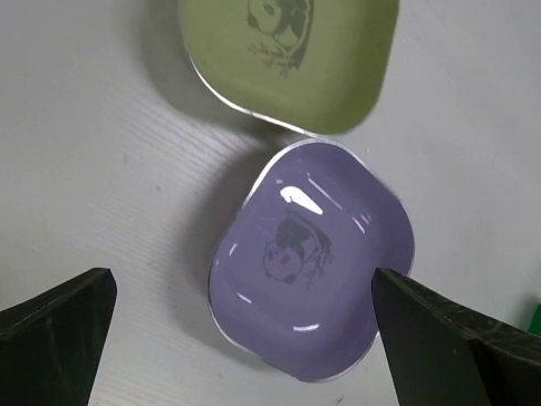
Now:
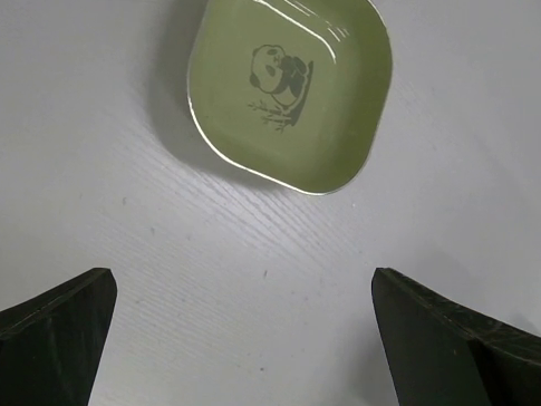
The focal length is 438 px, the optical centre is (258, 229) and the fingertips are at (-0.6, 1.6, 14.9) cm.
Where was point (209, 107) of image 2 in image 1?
[207, 51]
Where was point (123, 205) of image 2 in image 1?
[124, 163]
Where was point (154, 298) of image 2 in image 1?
[166, 259]
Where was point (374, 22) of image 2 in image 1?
out of view
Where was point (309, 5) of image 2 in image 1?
out of view
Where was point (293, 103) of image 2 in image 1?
[296, 43]
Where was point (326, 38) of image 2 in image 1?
out of view
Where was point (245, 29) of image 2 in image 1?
out of view
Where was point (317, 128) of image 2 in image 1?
[324, 69]
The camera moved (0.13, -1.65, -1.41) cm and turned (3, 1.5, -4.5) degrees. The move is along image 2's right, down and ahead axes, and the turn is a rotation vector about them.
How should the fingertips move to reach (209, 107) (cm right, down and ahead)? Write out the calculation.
Same point in image 1: (207, 51)
Lens distortion: small
With the camera's turn undone = (207, 51) rotated by (-3, -1.5, 4.5) degrees = (209, 73)
Parallax in y = 73 − 107 = -34 px
Pixels from centre = 73 − 229 = -156 px
Depth = (focal length × move down − pixels from centre × move ahead) / parallax = (438 × (-1.65) − (-156) × (-1.41)) / (-34) = (-722.7 − 219.96) / (-34) = -942.66 / (-34) = 27.7 cm
Right of the camera = (x − centre x) × depth / focal length = (209 − 258) × 27.7 / 438 = -3.1 cm
Down from the camera = (y − centre y) × depth / focal length = (107 − 229) × 27.7 / 438 = -7.7 cm
From the fingertips = (right, down, depth) − fingertips = (-3.1, -7.7, 27.7) − (-0.6, 1.6, 14.9) = (-2.5, -9.3, 12.8) cm
Between the fingers? no
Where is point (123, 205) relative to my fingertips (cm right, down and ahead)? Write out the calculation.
Same point in image 1: (124, 163)
Lens distortion: small
With the camera's turn undone = (124, 163) rotated by (-3, -1.5, 4.5) degrees = (117, 175)
Parallax in y = 175 − 205 = -30 px
Pixels from centre = 175 − 229 = -54 px
Depth = (focal length × move down − pixels from centre × move ahead) / parallax = (438 × (-1.65) − (-54) × (-1.41)) / (-30) = (-722.7 − 76.14) / (-30) = -798.84 / (-30) = 26.6 cm
Right of the camera = (x − centre x) × depth / focal length = (123 − 258) × 26.6 / 438 = -8.2 cm
Down from the camera = (y − centre y) × depth / focal length = (205 − 229) × 26.6 / 438 = -1.5 cm
From the fingertips = (right, down, depth) − fingertips = (-8.2, -1.5, 26.6) − (-0.6, 1.6, 14.9) = (-7.6, -3.1, 11.7) cm
Between the fingers? no
